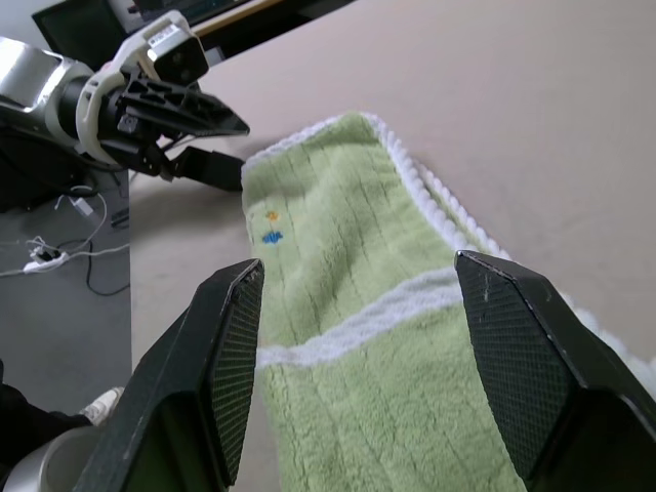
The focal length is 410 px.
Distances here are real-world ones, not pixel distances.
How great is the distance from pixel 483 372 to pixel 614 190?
157 mm

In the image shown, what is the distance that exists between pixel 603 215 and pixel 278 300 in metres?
0.158

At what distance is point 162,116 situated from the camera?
24.6 centimetres

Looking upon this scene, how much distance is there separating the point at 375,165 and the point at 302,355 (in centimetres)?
12.9

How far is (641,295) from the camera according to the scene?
0.153 metres

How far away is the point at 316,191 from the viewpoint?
0.259 m

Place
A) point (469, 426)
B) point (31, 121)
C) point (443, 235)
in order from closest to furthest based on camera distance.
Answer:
point (469, 426), point (443, 235), point (31, 121)

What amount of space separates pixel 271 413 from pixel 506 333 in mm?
115

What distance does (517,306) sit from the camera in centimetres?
7.2

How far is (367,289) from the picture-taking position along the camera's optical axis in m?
0.192

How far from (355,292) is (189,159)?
0.576 ft

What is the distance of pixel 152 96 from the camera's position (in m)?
0.247

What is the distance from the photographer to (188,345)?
0.064 meters

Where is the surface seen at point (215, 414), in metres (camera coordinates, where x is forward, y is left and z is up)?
(0.061, 0.016, -0.026)

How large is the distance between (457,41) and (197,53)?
0.785 ft

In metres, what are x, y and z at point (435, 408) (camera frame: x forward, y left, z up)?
(0.142, -0.039, -0.057)

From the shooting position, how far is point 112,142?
10.46 inches

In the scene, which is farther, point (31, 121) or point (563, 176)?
point (31, 121)

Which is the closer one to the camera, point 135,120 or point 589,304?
point 589,304

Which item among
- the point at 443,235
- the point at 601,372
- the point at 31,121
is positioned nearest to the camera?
the point at 601,372

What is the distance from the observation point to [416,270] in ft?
0.624

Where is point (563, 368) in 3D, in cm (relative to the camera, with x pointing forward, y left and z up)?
(6.0, -3.6, -1.8)

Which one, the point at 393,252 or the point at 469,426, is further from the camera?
the point at 393,252
